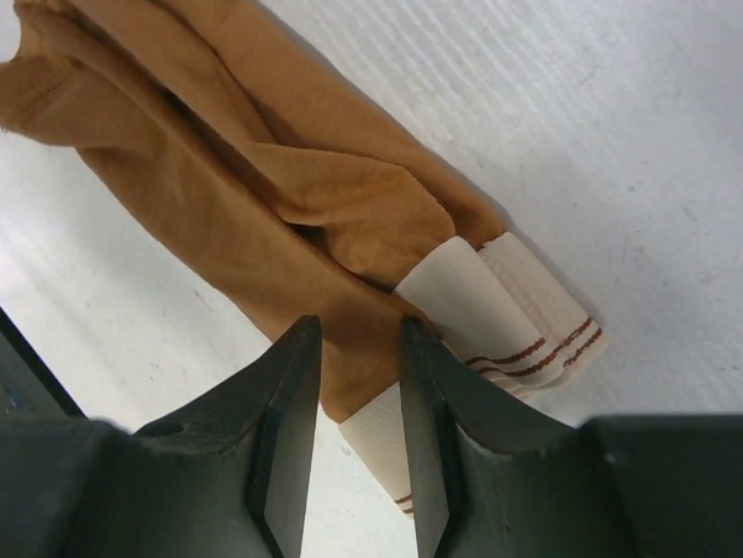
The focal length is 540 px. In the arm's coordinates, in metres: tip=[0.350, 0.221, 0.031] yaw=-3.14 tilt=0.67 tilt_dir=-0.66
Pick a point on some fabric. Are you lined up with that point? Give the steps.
Fabric: at (280, 184)
Going straight down, the gripper lands at: (359, 326)
Gap right in the image ≈ -0.024 m
Gap up in the image ≈ 0.037 m
Image right, in the arm's axes = (cos(yaw), sin(yaw)) = (cos(-3.14), sin(-3.14)) = (-1.000, -0.002)
Image up, in the arm's axes = (-sin(yaw), cos(yaw)) = (0.002, -1.000)
Move = gap right * image right + gap up * image up = -0.024 * (-1.000, -0.002) + 0.037 * (0.002, -1.000) = (0.024, -0.037) m
Target = tip + move = (0.350, 0.221) + (0.024, -0.037) = (0.374, 0.184) m
Distance to move = sqrt(0.024^2 + (-0.037)^2) = 0.044 m
Lined up (within 0.02 m)? 0.044 >= 0.02, so no
